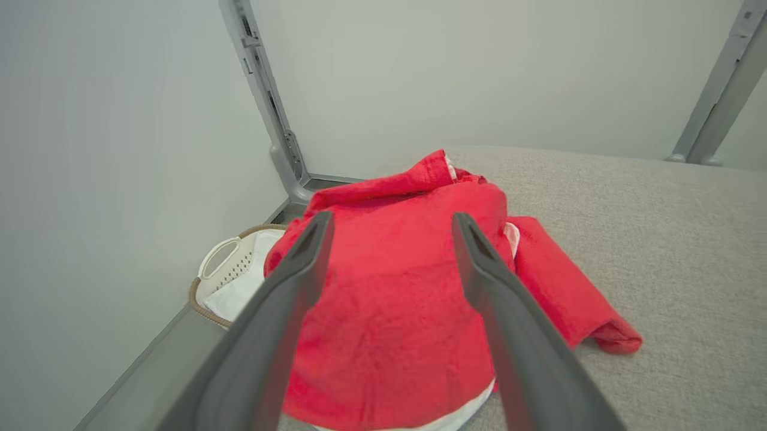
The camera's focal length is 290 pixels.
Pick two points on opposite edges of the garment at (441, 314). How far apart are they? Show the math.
True size ≈ 18.2 cm
Edge pixels: (392, 175), (472, 401)
Size in pixels = √((472 − 392)² + (401 − 175)²) = 240 px
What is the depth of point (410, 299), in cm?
17.2
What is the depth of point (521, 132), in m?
0.672
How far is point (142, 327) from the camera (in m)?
0.531
